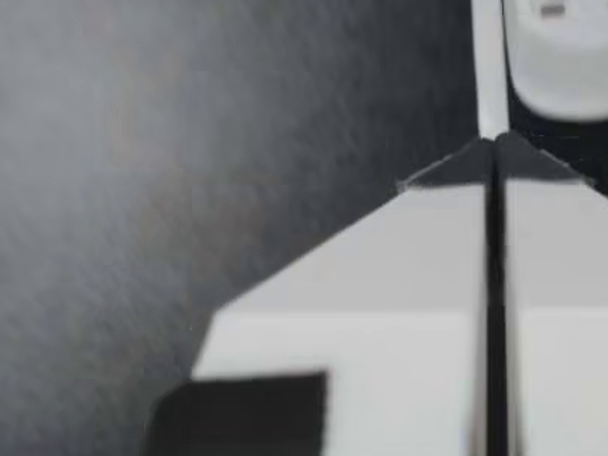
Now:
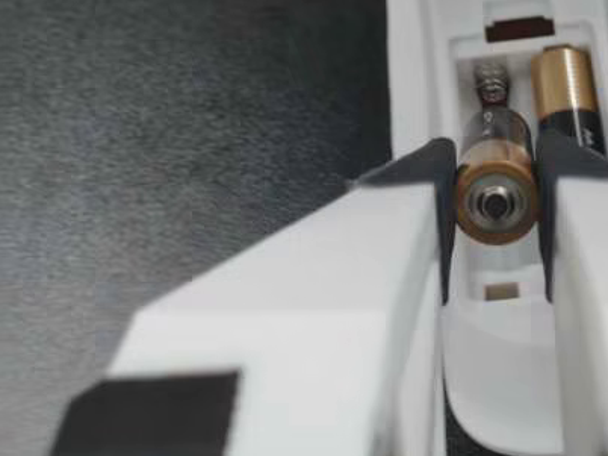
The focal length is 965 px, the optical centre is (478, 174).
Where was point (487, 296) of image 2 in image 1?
[542, 13]
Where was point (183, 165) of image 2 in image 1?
out of view
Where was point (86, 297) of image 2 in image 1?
[244, 7]
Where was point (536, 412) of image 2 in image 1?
[575, 92]
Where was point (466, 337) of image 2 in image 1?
[529, 42]
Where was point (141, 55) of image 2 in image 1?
out of view
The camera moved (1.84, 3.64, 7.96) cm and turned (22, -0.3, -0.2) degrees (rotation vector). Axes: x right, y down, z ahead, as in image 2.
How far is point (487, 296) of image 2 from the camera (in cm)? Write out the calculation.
Match in image 1: (542, 13)
Lens distortion: small
Corrected for the turn = (542, 13) rotated by (-22, 0.3, 0.2) degrees = (548, 389)
Shift in y = 389 - 296 = 93 px
Pixels from centre = 389 - 174 = 215 px
Depth = (focal length * move down - pixels from centre * move ahead) / shift = (965 * 3.64 - 215 * 7.96) / 93 = (3512.6 - 1711.4) / 93 = 1801.2 / 93 = 19.4 cm
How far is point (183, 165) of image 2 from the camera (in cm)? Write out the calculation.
Match in image 1: out of view, so can't triangulate
Estimated depth ≈ 23.5 cm
